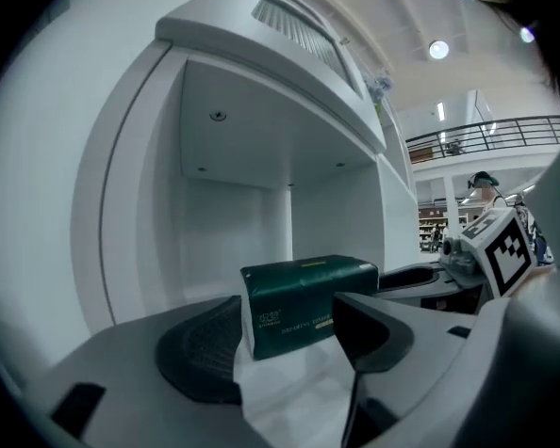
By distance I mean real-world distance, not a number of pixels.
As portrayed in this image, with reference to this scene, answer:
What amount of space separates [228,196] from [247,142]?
0.159 meters

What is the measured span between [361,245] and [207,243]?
0.285 metres

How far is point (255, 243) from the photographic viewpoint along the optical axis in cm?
32.7

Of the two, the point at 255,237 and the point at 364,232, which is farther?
the point at 255,237

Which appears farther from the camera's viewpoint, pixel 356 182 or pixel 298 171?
pixel 298 171

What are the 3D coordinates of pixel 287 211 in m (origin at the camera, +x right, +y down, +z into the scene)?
(0.019, -0.034, 0.377)

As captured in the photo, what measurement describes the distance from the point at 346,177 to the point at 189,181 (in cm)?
29.8

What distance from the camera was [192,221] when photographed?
9.98 inches

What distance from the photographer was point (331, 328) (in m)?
0.127

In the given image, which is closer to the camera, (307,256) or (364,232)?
(364,232)

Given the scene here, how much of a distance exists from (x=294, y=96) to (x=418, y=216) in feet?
2.862

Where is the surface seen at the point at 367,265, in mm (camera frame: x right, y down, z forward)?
(103, 49, 148)

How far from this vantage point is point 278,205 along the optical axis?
1.207 ft

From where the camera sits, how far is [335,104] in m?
0.116

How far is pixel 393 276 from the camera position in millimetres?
158

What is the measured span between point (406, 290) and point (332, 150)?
0.630 ft

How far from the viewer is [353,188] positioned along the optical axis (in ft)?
0.746

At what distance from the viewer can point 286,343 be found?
10.6 centimetres

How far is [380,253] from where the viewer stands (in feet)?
0.613

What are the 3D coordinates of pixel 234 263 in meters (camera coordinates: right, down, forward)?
(-0.100, 0.085, 0.295)

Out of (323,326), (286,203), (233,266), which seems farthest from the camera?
(286,203)

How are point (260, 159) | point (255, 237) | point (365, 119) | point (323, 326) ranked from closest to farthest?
point (323, 326), point (365, 119), point (260, 159), point (255, 237)

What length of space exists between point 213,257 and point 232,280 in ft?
0.213
